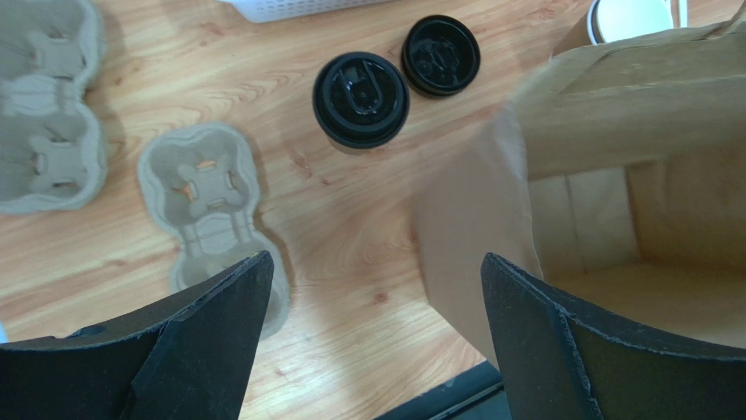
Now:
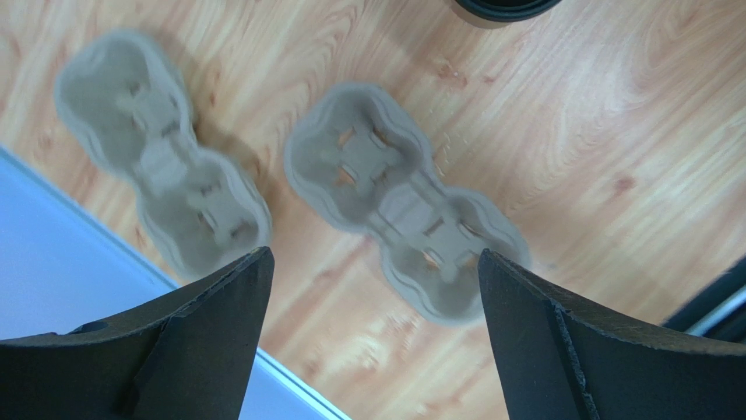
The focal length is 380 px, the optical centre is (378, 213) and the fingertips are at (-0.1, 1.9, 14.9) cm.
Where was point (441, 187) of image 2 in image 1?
[251, 230]
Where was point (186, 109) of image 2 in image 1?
[90, 71]
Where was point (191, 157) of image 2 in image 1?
[66, 104]
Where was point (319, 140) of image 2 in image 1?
[183, 152]
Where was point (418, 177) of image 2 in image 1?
[240, 216]
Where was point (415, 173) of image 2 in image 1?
[239, 212]
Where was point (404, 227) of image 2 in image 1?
[207, 246]
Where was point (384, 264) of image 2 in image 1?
[174, 267]
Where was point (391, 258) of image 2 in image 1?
[183, 265]
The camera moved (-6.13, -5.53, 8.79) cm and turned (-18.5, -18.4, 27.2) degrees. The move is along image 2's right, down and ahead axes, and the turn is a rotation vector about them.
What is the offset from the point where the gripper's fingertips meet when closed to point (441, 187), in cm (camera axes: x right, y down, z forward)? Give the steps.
Same point in image 1: (251, 230)
Lens distortion: small
Corrected for the turn = (251, 230) rotated by (18.5, 18.4, -27.2) degrees = (365, 138)
Shift in x = 365 - 441 = -76 px
Pixels from centre = 365 - 378 = -13 px
Depth = (focal length · move right - pixels from centre · move ahead) / shift = (380 · (-6.13) - (-13) · 8.79) / (-76) = (-2329.4 - (-114.27)) / (-76) = -2215.13 / (-76) = 29.1 cm
Right of the camera = (x - centre x) · depth / focal length = (441 - 378) · 29.1 / 380 = 4.8 cm
Down from the camera = (y - centre y) · depth / focal length = (187 - 213) · 29.1 / 380 = -2.0 cm
From the fingertips = (right, down, depth) - fingertips = (4.8, -2.0, 29.1) - (-0.1, 1.9, 14.9) = (4.9, -3.9, 14.2) cm
Between the fingers? no
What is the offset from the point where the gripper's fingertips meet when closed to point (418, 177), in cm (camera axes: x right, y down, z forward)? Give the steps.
Same point in image 1: (240, 216)
Lens distortion: small
Corrected for the turn = (240, 216) rotated by (18.5, 18.4, -27.2) degrees = (350, 131)
Shift in x = 350 - 418 = -68 px
Pixels from centre = 350 - 378 = -28 px
Depth = (focal length · move right - pixels from centre · move ahead) / shift = (380 · (-6.13) - (-28) · 8.79) / (-68) = (-2329.4 - (-246.12)) / (-68) = -2083.28 / (-68) = 30.6 cm
Right of the camera = (x - centre x) · depth / focal length = (418 - 378) · 30.6 / 380 = 3.2 cm
Down from the camera = (y - centre y) · depth / focal length = (177 - 213) · 30.6 / 380 = -2.9 cm
From the fingertips = (right, down, depth) - fingertips = (3.2, -2.9, 30.6) - (-0.1, 1.9, 14.9) = (3.3, -4.8, 15.7) cm
Between the fingers? no
